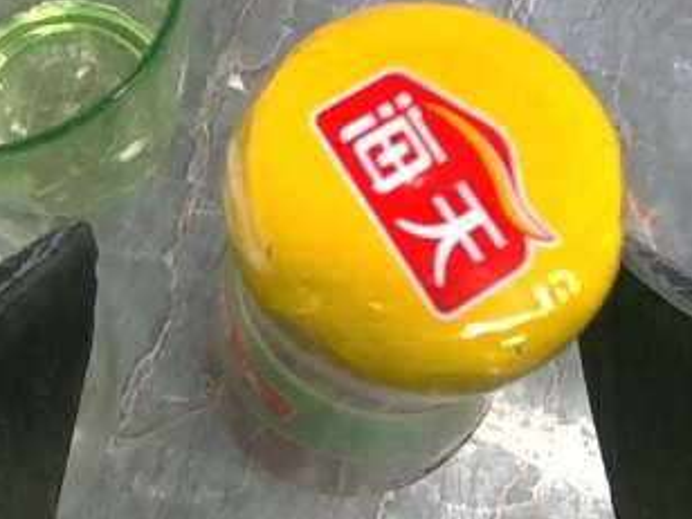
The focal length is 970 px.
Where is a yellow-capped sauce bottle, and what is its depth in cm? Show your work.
Location: (421, 158)
Edge pixels: (231, 240), (619, 260)
Size in the image = sqrt((619 - 231)^2 + (260 - 240)^2) = 389 px
Physical size: about 3.5 cm
Distance = focal length * physical size / size in the image = 970 * 3.5 / 389 = 8.7 cm
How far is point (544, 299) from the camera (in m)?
0.082
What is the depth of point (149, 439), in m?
0.247
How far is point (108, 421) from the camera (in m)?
0.248
